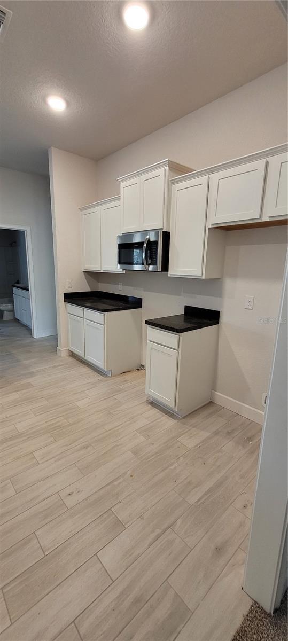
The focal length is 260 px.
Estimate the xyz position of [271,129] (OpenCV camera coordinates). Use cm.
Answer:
(100, -150, 206)

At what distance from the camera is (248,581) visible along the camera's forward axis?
45.5 inches

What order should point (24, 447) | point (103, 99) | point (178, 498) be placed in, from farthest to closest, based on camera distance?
point (103, 99)
point (24, 447)
point (178, 498)

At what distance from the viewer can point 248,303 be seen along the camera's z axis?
2346 mm

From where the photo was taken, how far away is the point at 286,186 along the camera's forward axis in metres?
1.75

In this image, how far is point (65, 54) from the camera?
1951 mm

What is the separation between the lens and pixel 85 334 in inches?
141

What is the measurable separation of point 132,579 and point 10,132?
4.22m

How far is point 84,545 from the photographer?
1366 mm

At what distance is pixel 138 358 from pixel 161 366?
1135 mm

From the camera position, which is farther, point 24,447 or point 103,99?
point 103,99

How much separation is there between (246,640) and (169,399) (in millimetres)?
1548

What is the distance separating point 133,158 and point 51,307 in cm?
316

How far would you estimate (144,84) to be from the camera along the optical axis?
88.4 inches

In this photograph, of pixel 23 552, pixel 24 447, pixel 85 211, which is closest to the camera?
pixel 23 552

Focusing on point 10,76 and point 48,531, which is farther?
point 10,76

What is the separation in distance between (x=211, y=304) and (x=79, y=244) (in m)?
2.38

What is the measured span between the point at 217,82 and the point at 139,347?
9.29 feet

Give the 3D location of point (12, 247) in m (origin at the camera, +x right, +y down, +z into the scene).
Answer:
(-3.72, -2.07, 7.45)

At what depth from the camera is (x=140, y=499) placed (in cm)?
163

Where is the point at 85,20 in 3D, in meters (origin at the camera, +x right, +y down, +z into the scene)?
(-0.37, -1.91, 1.67)

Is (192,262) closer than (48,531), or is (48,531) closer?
(48,531)

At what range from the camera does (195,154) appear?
2.63m
